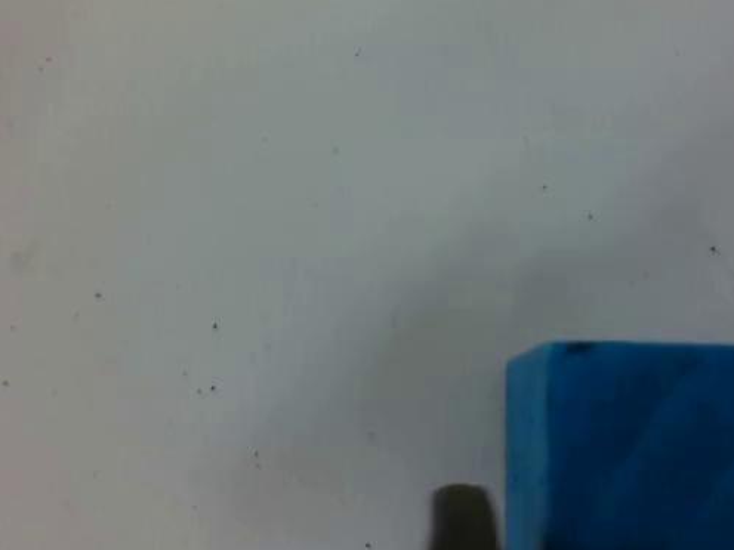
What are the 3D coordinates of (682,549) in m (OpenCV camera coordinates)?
(0.039, 0.034, 0.110)

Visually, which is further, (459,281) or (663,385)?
(459,281)

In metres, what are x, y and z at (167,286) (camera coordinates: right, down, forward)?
(-0.039, 0.002, 0.175)

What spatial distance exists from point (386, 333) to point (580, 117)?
5.7 centimetres

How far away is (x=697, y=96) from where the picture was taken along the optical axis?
17.7 cm

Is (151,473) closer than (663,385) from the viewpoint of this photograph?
No

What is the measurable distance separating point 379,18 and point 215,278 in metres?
0.061

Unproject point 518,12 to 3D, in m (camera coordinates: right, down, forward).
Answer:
(0.030, -0.052, 0.180)

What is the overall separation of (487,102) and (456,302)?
40 mm

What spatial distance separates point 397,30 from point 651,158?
2.19 inches

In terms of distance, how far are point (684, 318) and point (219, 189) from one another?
0.303 ft

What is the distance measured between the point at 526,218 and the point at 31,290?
9.7 centimetres

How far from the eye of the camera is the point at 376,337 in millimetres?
172

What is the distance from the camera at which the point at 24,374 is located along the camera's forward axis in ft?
0.570

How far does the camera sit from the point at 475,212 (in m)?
0.175

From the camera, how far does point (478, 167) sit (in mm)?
176

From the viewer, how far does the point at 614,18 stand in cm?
17.9

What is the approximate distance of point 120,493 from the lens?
170mm

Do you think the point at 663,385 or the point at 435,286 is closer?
the point at 663,385

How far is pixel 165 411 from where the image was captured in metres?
0.172

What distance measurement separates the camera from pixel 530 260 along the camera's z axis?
17.3cm
